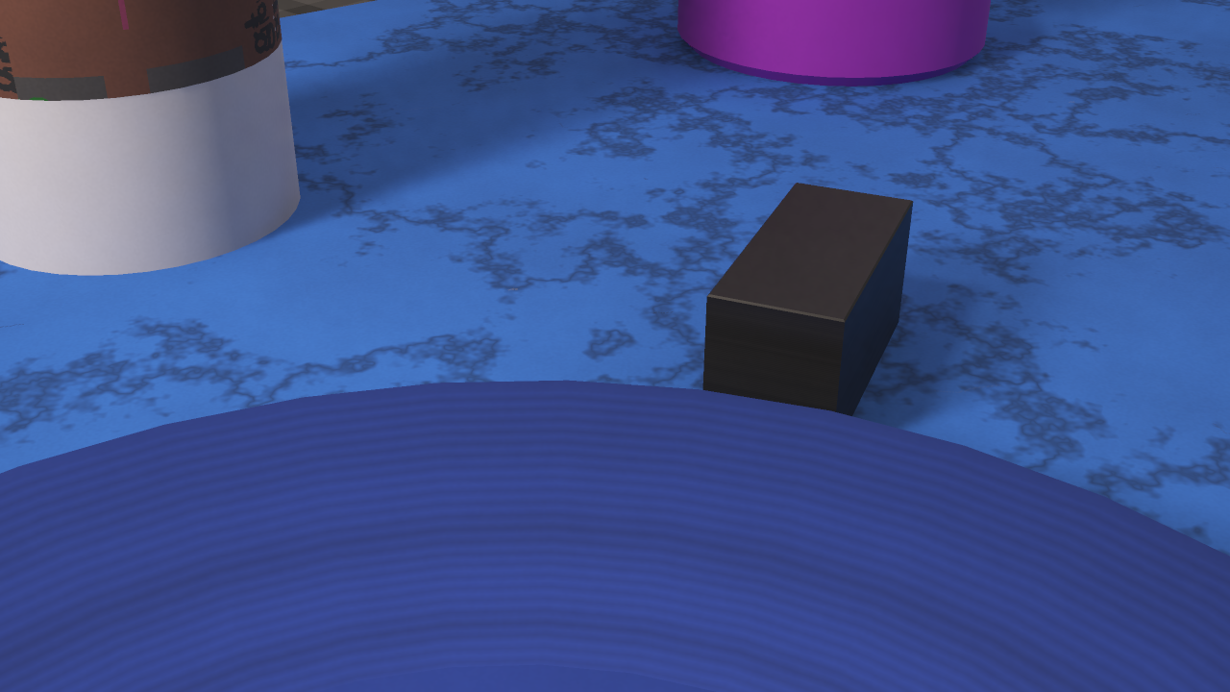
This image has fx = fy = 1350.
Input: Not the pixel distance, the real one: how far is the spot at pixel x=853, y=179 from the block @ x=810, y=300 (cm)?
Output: Approx. 12.8 cm.
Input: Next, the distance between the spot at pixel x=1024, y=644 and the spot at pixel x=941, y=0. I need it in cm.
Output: Approx. 27.1 cm.
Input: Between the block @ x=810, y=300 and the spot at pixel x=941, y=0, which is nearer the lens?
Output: The block @ x=810, y=300.
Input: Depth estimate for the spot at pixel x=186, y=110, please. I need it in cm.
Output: Approx. 28.8 cm.
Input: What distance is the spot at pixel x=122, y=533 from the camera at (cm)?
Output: Approx. 19.3 cm.
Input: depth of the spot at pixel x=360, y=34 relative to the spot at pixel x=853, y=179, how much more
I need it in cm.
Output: Approx. 11.2 cm.
